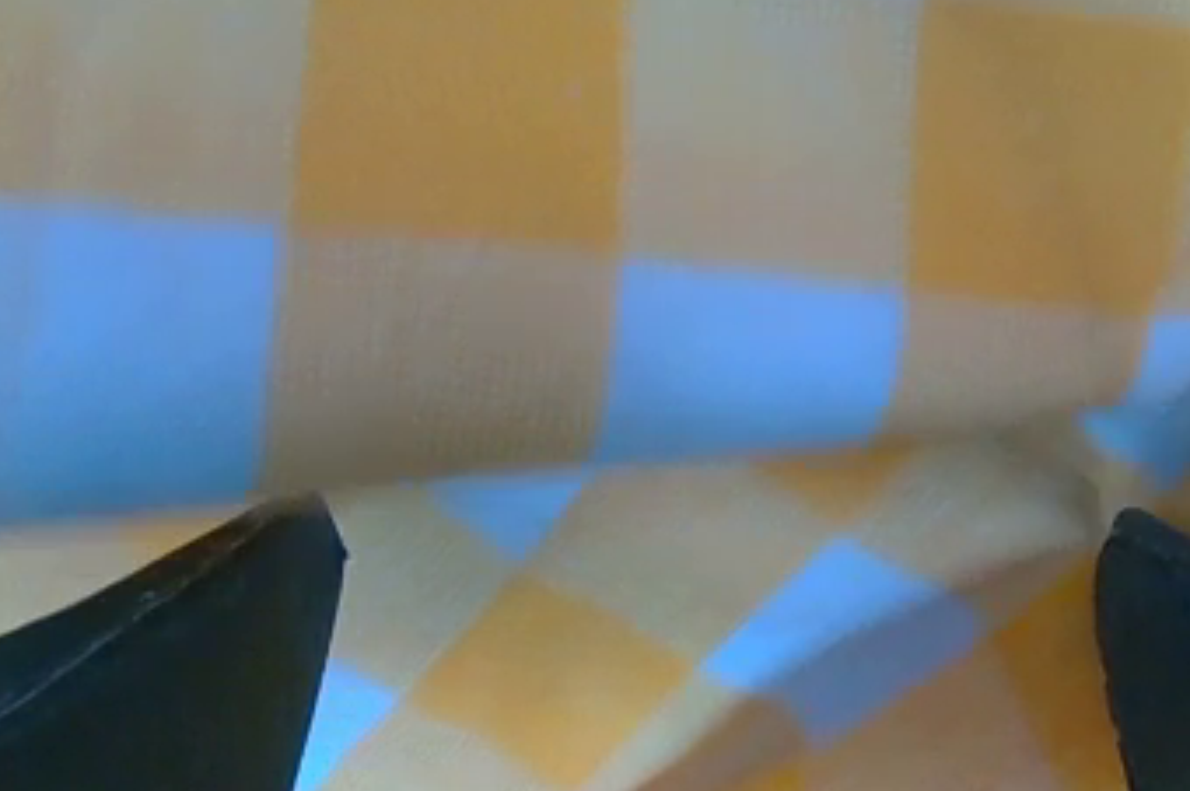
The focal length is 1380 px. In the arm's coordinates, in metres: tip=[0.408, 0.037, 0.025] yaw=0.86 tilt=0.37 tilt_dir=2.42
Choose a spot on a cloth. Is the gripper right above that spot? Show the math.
Cloth: pixel (502, 40)
Where the gripper would land: (707, 533)
Offset right in the picture: about -0.018 m
Offset up in the picture: about 0.055 m
Picture right, in the arm's axes = (cos(yaw), sin(yaw)) = (cos(0.86), sin(0.86)) = (0.652, 0.758)
Picture up, in the arm's axes = (-sin(yaw), cos(yaw)) = (-0.758, 0.652)
Move = offset right * picture right + offset up * picture up = -0.018 * (0.652, 0.758) + 0.055 * (-0.758, 0.652) = (-0.053, 0.022) m
New position = tip + move = (0.408, 0.037) + (-0.053, 0.022) = (0.355, 0.059) m
Distance to move = sqrt((-0.053)^2 + 0.022^2) = 0.057 m
Lined up (within 0.02 m)? 0.057 >= 0.02, so no
